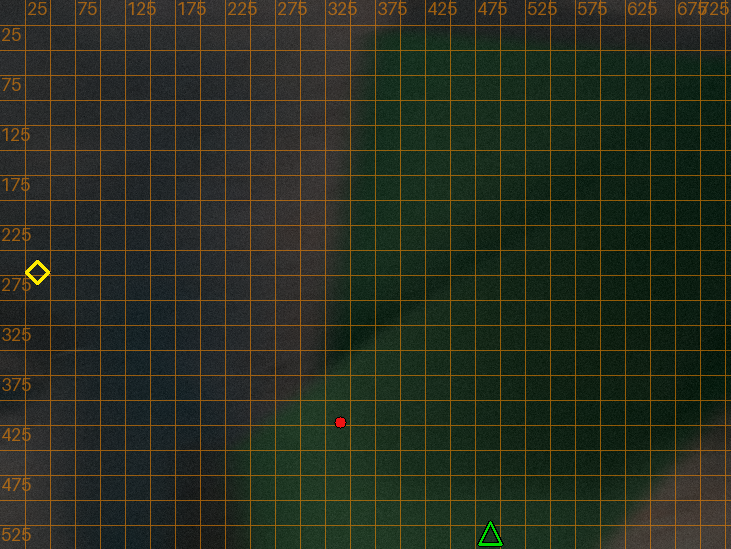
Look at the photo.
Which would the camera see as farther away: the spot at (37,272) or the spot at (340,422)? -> the spot at (37,272)
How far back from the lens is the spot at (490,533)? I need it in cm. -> 13.1 cm
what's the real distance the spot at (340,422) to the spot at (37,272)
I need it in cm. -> 11.1 cm
